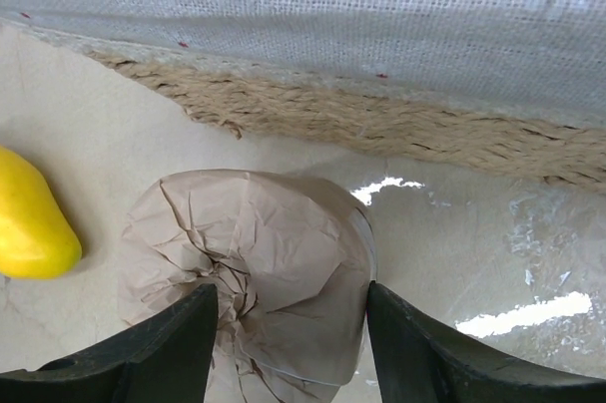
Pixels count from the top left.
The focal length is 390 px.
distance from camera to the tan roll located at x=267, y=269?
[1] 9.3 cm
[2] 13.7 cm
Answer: 2
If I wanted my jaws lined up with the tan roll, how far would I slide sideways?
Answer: 0.8 cm to the left
